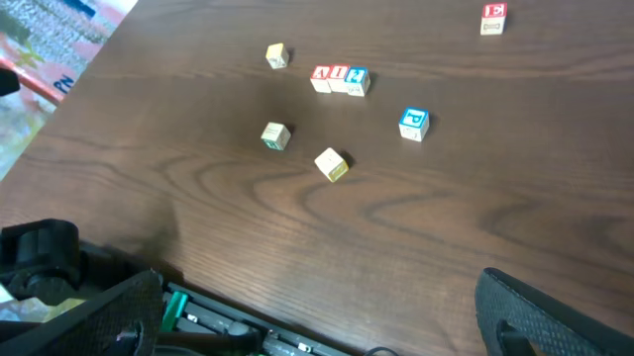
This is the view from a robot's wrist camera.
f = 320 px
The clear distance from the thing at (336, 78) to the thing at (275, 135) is 0.10 metres.
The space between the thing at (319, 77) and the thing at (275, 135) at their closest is 0.09 metres.
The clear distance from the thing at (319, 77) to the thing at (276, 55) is 0.09 metres.
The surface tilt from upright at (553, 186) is 90 deg.
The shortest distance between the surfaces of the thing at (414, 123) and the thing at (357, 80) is 0.09 metres.
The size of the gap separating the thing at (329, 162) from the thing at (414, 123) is 0.08 metres.
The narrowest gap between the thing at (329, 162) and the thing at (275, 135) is 0.08 metres.
